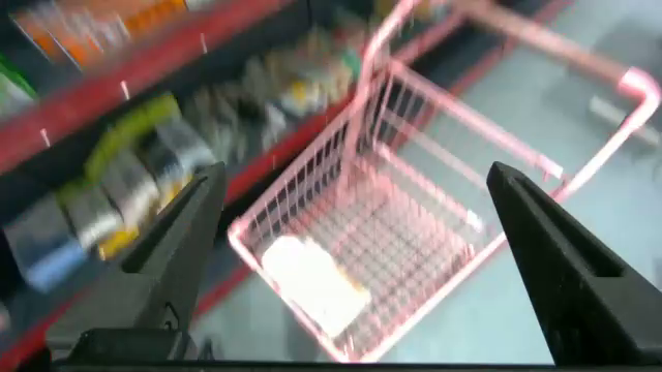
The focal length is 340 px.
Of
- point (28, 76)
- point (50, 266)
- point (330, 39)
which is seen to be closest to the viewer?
point (28, 76)

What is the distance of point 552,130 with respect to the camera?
1520 mm

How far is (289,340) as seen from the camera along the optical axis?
3.948 ft

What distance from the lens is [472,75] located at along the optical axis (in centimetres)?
151.0

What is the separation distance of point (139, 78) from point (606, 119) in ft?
5.998

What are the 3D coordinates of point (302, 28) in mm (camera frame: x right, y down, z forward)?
(-84, -522, 1108)

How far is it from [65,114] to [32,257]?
1.641 ft

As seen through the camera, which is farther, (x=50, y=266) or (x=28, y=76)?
(x=50, y=266)

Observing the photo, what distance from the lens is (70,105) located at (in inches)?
19.94

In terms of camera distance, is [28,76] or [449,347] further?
[449,347]

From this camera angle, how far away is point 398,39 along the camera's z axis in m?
1.065

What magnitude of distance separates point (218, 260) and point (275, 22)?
811 millimetres

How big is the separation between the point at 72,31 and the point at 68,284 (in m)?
0.615

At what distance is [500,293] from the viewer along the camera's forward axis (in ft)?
3.894

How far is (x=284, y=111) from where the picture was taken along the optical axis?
966mm

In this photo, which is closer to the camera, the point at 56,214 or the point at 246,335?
the point at 56,214

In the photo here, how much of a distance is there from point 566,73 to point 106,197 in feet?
6.528

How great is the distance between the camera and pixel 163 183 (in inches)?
32.51

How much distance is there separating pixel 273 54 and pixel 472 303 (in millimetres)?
1062

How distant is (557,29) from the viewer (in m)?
1.779

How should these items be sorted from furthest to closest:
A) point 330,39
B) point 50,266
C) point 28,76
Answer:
point 330,39
point 50,266
point 28,76

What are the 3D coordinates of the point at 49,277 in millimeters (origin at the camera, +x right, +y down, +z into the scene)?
(-659, 211, 802)

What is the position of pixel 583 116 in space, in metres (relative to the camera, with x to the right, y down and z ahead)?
(1.170, -0.330, 1.543)
